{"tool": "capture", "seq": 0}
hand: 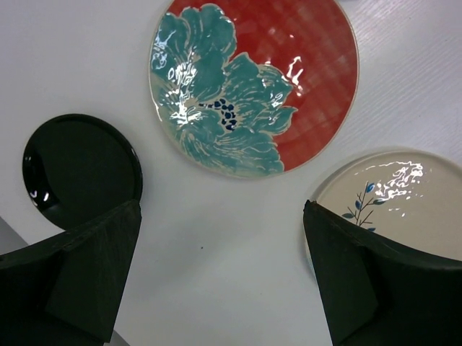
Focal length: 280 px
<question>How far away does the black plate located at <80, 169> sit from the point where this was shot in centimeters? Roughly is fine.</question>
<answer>34</answer>
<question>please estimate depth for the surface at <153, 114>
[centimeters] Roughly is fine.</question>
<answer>33</answer>
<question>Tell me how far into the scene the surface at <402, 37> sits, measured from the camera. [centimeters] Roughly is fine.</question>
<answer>29</answer>
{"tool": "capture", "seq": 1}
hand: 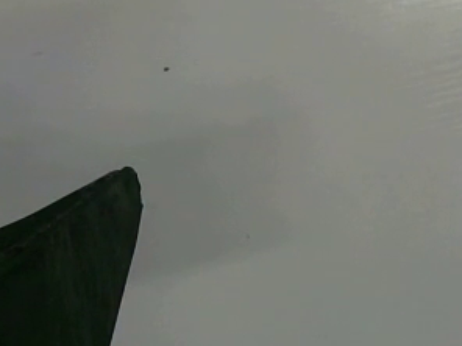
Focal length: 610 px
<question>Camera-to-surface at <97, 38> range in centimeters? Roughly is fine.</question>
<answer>32</answer>
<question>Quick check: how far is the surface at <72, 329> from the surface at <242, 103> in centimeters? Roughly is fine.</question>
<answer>21</answer>
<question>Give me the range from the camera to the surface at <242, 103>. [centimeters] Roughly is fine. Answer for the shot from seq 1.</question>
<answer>32</answer>
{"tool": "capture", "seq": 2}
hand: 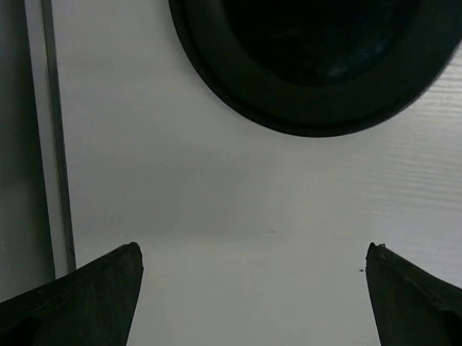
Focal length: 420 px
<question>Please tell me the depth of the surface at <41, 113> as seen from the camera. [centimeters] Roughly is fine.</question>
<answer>25</answer>
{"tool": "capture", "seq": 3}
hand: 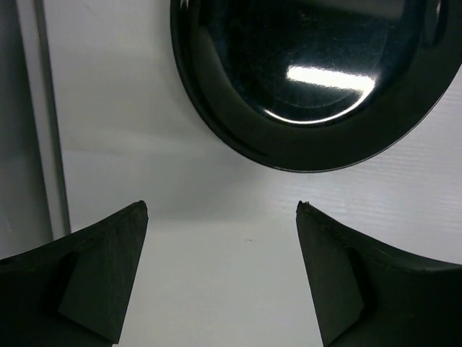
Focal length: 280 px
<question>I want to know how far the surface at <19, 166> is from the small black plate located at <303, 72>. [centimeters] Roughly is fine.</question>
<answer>18</answer>
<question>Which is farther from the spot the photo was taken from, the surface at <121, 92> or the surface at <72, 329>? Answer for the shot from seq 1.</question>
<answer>surface at <121, 92></answer>
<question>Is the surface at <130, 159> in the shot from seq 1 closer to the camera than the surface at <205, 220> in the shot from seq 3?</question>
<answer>no</answer>
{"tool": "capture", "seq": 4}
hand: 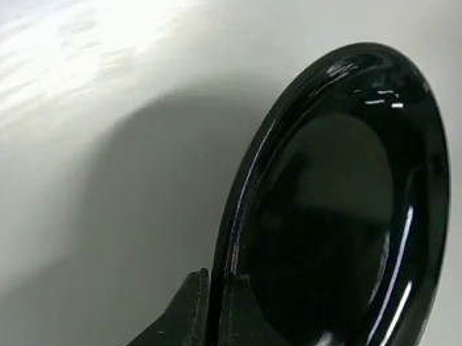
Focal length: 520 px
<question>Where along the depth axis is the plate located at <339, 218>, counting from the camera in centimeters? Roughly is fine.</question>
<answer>20</answer>
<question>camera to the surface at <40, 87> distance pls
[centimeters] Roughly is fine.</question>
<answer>17</answer>
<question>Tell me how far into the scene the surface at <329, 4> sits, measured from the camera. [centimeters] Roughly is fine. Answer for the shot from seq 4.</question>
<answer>24</answer>
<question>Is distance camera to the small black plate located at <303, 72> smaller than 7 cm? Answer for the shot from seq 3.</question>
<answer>no</answer>
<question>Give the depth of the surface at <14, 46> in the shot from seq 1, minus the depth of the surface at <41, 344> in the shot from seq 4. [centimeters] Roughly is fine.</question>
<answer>15</answer>
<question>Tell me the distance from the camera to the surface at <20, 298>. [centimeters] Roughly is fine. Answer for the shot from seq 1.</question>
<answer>10</answer>
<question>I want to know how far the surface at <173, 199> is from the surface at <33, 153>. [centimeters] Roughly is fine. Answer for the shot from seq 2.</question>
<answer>9</answer>
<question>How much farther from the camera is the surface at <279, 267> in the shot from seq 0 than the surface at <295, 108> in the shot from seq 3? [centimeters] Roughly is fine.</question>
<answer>20</answer>
